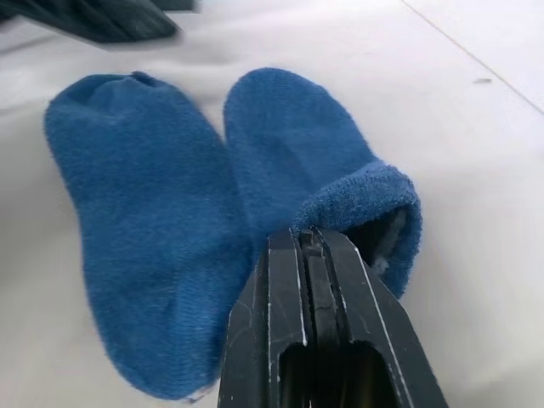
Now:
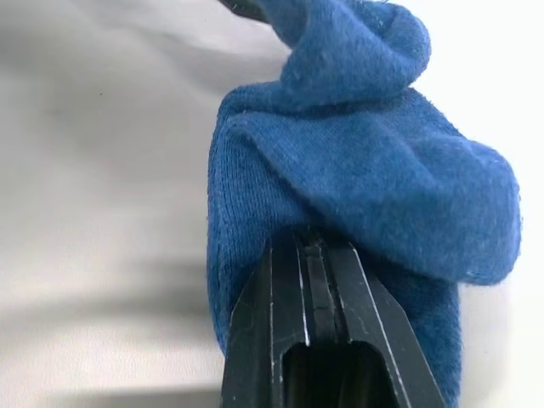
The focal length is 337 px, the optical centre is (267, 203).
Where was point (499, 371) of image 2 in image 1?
hidden
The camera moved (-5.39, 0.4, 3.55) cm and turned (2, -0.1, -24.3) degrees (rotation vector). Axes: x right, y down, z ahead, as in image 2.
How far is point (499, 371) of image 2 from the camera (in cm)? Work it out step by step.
In image 1: hidden, so can't triangulate
Depth ≈ 9.5 cm
